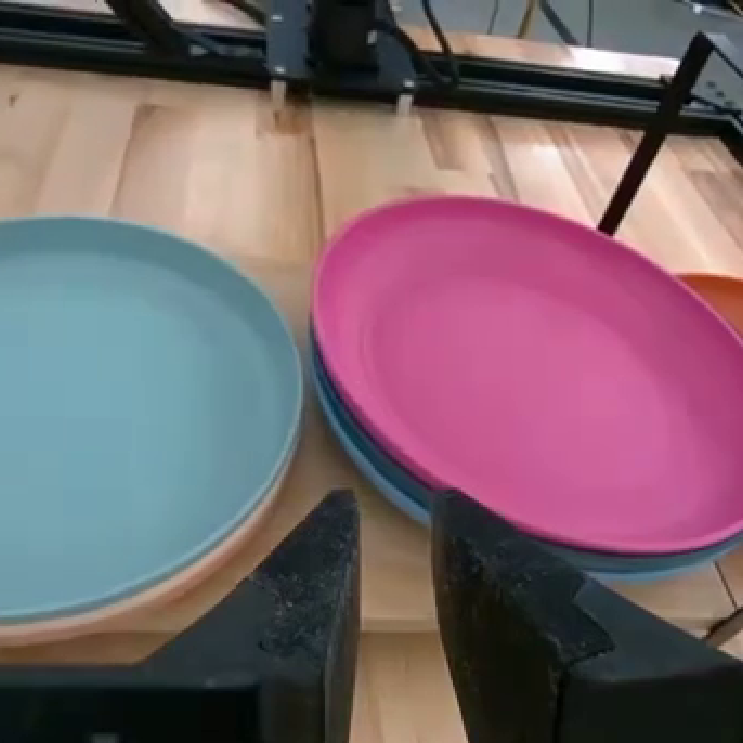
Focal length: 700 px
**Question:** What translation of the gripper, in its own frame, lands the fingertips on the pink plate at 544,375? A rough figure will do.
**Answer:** right: 8 centimeters; down: 5 centimeters; forward: 21 centimeters

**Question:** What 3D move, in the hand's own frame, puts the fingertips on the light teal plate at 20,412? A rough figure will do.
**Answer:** left: 13 centimeters; down: 5 centimeters; forward: 15 centimeters

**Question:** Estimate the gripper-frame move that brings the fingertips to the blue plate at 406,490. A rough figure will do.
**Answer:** right: 1 centimeter; down: 7 centimeters; forward: 13 centimeters

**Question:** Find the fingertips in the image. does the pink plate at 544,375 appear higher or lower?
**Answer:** higher

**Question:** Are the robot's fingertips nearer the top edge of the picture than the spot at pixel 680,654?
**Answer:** yes

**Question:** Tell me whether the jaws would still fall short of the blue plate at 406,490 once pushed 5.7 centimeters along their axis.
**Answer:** yes

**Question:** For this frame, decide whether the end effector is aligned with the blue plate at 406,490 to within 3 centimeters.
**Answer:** no

